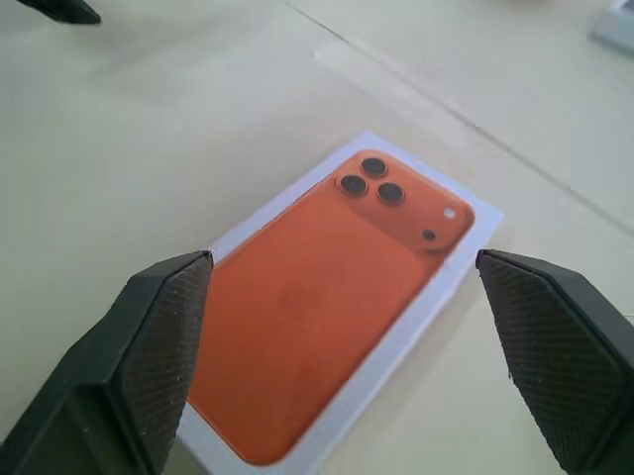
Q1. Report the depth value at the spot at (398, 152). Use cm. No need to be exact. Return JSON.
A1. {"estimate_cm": 28}

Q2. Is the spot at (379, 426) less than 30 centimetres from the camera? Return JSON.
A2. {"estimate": true}

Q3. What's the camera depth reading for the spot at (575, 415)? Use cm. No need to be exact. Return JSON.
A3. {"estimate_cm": 7}

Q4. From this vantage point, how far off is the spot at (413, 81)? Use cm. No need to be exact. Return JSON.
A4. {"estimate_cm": 35}

